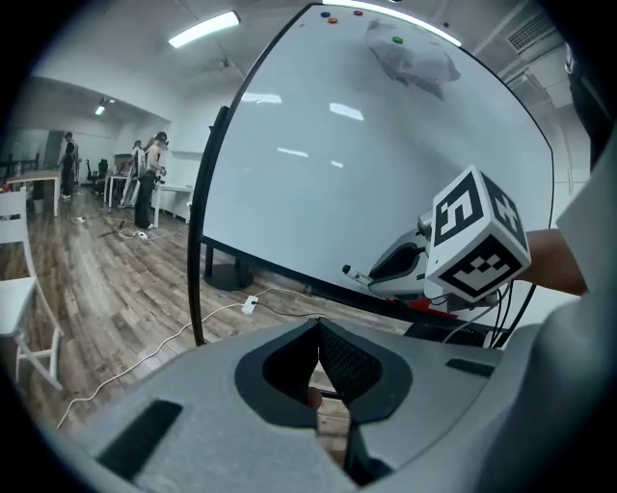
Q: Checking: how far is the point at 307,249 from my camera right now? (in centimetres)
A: ~28.2cm
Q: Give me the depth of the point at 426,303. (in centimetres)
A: ~27.0cm
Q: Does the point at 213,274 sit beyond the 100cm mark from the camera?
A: Yes
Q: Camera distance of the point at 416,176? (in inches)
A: ~9.0in
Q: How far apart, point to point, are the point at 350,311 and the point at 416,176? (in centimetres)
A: ~171.9cm
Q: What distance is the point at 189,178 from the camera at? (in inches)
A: ~88.4in
